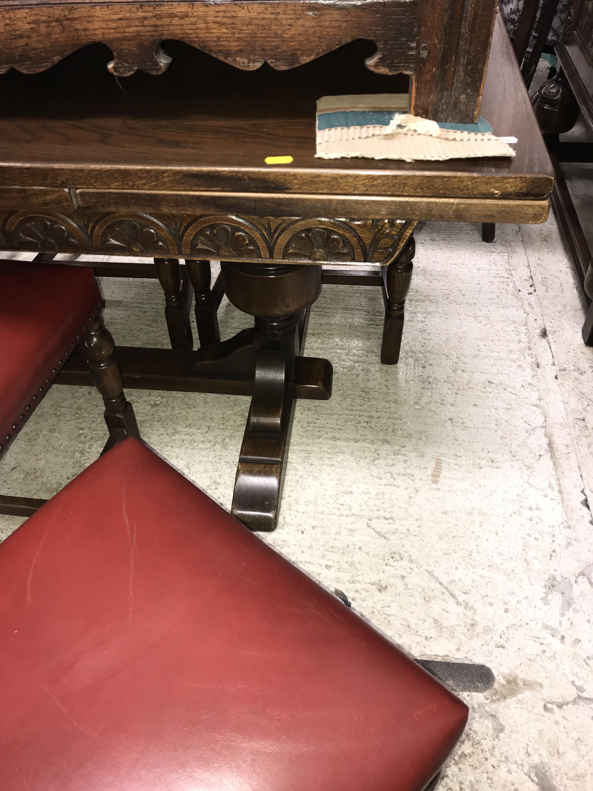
[request] From where this photo was taken, how far away is the turned table leg at pixel [269, 381]? Answer in feet. Just the number.
[reply] 6
[request] how long is the thing, the turned table leg at pixel [269, 381]
Answer in feet. Just the number.
[reply] 2
